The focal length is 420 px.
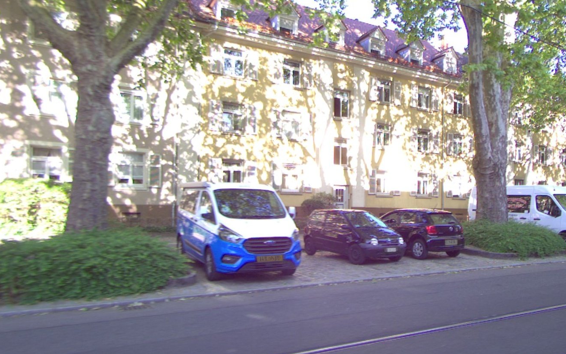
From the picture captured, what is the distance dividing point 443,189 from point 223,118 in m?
16.4

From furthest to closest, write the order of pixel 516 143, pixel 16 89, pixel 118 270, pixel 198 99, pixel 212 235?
pixel 516 143
pixel 198 99
pixel 16 89
pixel 212 235
pixel 118 270

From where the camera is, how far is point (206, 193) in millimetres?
9718

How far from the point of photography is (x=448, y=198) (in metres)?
29.9

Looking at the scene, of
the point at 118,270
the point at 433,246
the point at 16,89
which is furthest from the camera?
the point at 16,89

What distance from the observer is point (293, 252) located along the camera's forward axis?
8902 mm

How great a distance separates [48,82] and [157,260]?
15353 millimetres

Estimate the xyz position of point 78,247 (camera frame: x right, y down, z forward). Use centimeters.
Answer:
(-370, 124, 808)

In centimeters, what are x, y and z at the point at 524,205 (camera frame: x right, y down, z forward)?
(952, 105, 1582)

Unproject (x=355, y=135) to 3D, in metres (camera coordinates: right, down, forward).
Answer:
(4.57, -2.47, 26.40)

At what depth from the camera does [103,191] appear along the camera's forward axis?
9.45 m

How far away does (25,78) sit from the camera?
19294 mm

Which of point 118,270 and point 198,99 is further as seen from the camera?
point 198,99

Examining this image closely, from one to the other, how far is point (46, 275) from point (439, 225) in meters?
9.63

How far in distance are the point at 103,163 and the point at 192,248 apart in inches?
104

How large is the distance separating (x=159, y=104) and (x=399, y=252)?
14355mm

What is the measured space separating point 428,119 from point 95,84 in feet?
80.7

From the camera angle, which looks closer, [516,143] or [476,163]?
[476,163]

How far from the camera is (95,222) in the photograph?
9.25 metres

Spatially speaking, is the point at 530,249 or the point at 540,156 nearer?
the point at 530,249

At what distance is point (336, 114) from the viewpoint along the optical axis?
26.0m

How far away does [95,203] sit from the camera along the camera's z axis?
9274 mm

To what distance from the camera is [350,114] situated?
2643 centimetres
